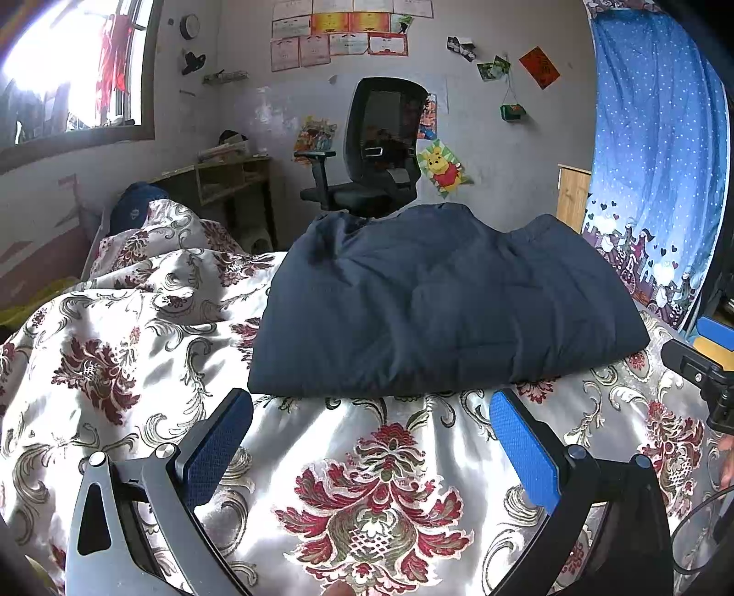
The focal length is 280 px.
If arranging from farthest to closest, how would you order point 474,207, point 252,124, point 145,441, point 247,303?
point 474,207, point 252,124, point 247,303, point 145,441

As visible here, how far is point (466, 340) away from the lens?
0.24 metres

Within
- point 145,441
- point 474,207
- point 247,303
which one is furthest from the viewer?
point 474,207

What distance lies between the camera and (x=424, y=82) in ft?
4.71

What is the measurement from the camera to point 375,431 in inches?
10.16

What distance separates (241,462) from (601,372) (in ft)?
1.45

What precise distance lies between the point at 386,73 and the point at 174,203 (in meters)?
1.64

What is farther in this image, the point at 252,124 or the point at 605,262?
the point at 252,124

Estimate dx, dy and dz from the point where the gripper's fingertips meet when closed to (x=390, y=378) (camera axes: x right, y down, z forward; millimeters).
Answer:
(20, 26, 110)

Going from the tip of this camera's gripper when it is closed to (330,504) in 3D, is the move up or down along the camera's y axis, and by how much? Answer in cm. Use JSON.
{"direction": "down", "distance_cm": 12.7}

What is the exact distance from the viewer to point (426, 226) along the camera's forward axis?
32.7 cm

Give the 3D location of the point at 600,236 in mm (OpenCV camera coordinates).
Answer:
(923, -284, 804)

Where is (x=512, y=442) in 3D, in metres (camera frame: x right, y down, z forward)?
(0.051, 0.048, 0.083)

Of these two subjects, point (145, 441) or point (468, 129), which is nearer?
point (145, 441)

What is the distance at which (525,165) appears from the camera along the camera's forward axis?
68.69 inches

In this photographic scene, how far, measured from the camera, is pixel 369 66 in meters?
1.36

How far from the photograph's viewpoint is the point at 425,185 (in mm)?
1835

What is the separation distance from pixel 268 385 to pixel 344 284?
12.0cm

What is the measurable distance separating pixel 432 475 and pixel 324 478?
0.318ft

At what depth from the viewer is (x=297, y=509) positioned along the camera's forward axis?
18.1 cm

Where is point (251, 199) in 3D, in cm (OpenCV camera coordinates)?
(-82.0, -76.6, 176.1)

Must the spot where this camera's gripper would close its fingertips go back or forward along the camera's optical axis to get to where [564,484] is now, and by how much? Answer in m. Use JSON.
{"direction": "back", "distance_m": 0.083}

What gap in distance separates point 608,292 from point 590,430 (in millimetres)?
187

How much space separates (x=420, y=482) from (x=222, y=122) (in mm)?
2161

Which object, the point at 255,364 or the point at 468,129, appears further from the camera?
the point at 468,129

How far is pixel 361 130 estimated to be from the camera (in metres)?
0.91

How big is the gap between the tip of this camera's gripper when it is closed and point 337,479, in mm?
143
